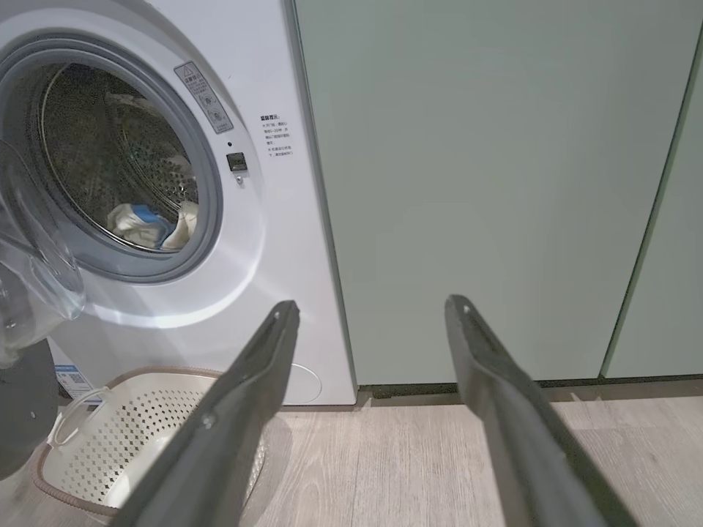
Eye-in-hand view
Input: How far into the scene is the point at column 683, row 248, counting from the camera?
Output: approximately 0.440m
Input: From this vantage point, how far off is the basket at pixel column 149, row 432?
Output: approximately 0.661m
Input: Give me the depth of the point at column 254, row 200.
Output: approximately 0.479m
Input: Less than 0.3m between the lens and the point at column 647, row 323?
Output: no
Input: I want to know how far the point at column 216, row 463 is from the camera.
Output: approximately 0.062m
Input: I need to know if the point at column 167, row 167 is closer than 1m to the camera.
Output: yes
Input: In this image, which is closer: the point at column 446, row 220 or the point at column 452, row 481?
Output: the point at column 446, row 220
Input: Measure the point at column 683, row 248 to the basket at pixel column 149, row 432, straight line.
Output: approximately 0.902m
